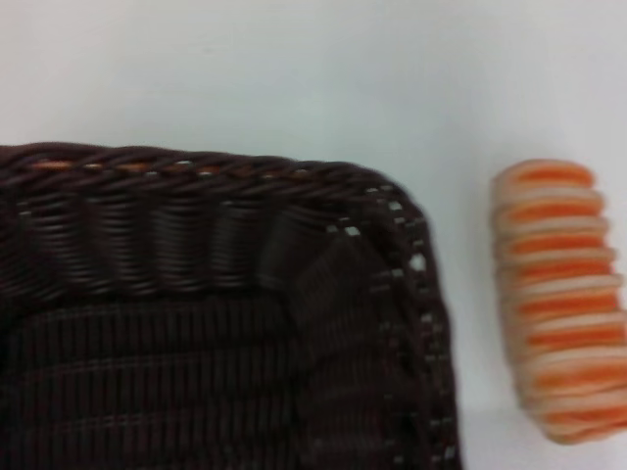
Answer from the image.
> what depth is the point at <348, 155> at
I need it in inches. Round it.
about 15in
> I'm checking: the point at <274, 38> further than 10in from the camera? Write 1 for yes and 0 for no.
1
> Which sits closer to the camera, the point at <488, 443> or the point at <499, 27>, in this frame?
the point at <488, 443>
> How far is the point at <322, 61> from where the picture was taken (inches)? Round it.
about 15in
